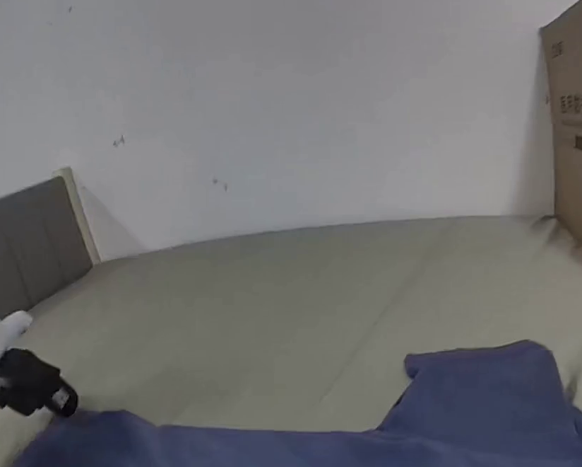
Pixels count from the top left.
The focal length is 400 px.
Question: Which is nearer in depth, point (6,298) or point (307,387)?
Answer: point (307,387)

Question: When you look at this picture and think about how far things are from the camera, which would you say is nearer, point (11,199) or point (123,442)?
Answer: point (123,442)

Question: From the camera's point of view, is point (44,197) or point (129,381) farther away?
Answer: point (44,197)

